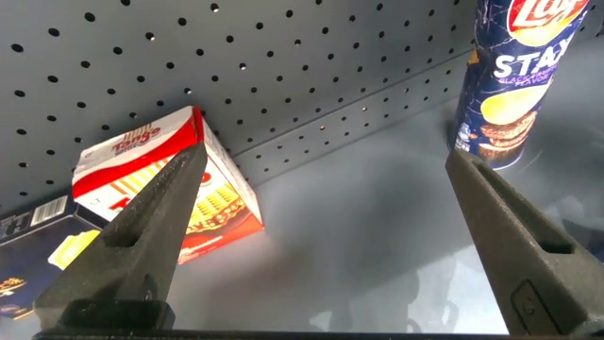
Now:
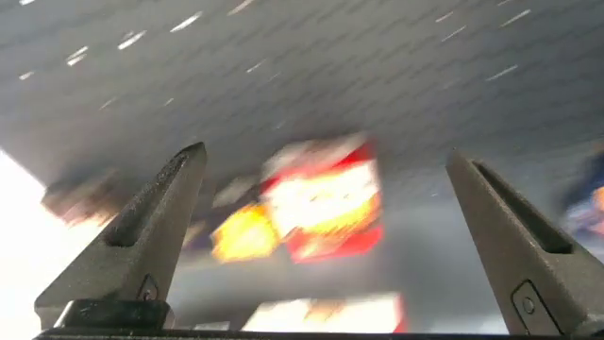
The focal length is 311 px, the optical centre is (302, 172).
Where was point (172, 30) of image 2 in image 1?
out of view
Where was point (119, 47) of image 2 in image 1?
out of view
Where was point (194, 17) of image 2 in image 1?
out of view
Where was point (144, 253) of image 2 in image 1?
on the gripper
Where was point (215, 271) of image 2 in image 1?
hidden
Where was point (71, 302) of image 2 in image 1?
on the gripper
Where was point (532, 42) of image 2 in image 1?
out of view
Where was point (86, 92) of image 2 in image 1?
out of view
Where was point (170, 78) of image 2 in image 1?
out of view
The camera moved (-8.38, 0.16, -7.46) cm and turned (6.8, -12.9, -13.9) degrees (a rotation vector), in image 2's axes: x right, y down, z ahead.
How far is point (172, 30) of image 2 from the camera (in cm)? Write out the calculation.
In image 1: out of view, so can't triangulate
Depth by eye: about 29.8 cm
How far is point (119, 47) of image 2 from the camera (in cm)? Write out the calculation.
In image 1: out of view, so can't triangulate
Depth by eye: about 30.7 cm
